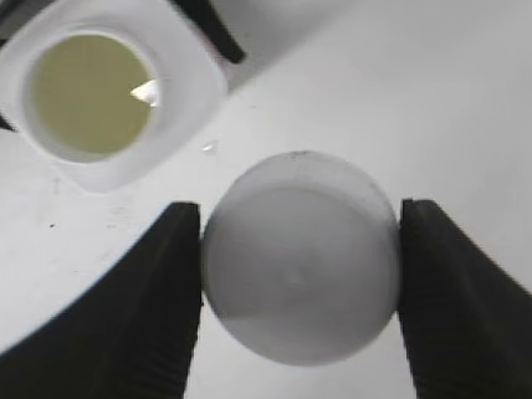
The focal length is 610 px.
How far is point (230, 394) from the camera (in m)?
0.306
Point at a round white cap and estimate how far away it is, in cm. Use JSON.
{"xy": [300, 274], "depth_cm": 11.1}
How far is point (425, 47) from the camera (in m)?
0.277
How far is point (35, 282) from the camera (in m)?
0.292
